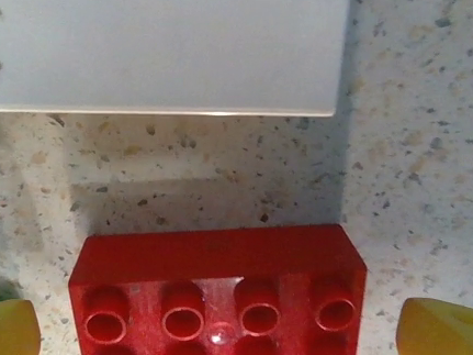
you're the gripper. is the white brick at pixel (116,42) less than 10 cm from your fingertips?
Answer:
yes
